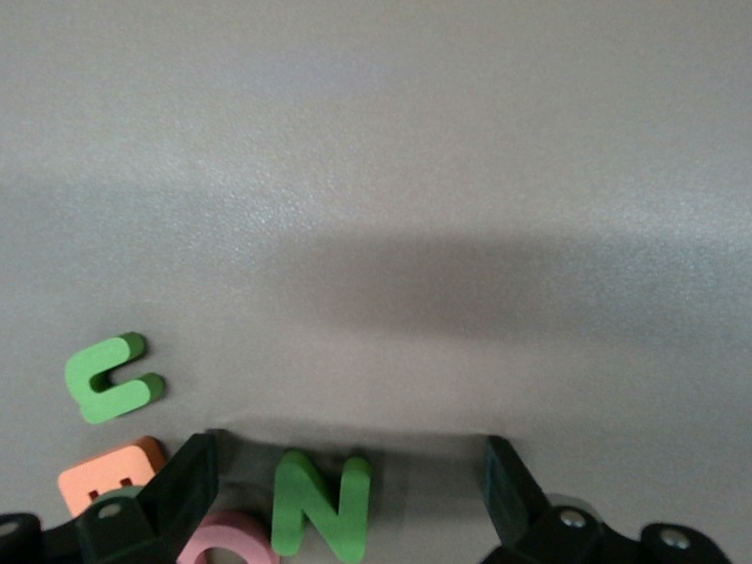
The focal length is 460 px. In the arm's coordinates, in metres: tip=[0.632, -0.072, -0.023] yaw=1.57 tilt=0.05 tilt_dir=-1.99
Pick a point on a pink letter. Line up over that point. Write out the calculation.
Pink letter: at (229, 542)
Where the gripper would land: (351, 459)
Offset right in the image ~ -0.037 m
Offset up in the image ~ -0.016 m
Image right, in the arm's axes = (cos(yaw), sin(yaw)) = (cos(1.57), sin(1.57)) = (0.001, 1.000)
Image up, in the arm's axes = (-sin(yaw), cos(yaw)) = (-1.000, 0.001)
Move = offset right * image right + offset up * image up = -0.037 * (0.001, 1.000) + (-0.016) * (-1.000, 0.001) = (0.016, -0.037) m
New position = tip + move = (0.632, -0.072) + (0.016, -0.037) = (0.648, -0.109) m
Length of the move = sqrt(0.016**2 + (-0.037)**2) = 0.040 m
Lined up before the move (within 0.02 m)? 0.040 >= 0.02, so no
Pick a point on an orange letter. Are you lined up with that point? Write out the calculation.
Orange letter: at (108, 475)
Where the gripper would land: (351, 459)
Offset right in the image ~ -0.075 m
Offset up in the image ~ 0.006 m (measured in the arm's xy plane; from this camera angle, the point appears below the landing spot)
Image right, in the arm's axes = (cos(yaw), sin(yaw)) = (cos(1.57), sin(1.57)) = (0.001, 1.000)
Image up, in the arm's axes = (-sin(yaw), cos(yaw)) = (-1.000, 0.001)
Move = offset right * image right + offset up * image up = -0.075 * (0.001, 1.000) + 0.006 * (-1.000, 0.001) = (-0.006, -0.075) m
New position = tip + move = (0.632, -0.072) + (-0.006, -0.075) = (0.626, -0.147) m
Length of the move = sqrt((-0.006)**2 + (-0.075)**2) = 0.075 m
Lined up (within 0.02 m)? 0.075 >= 0.02, so no
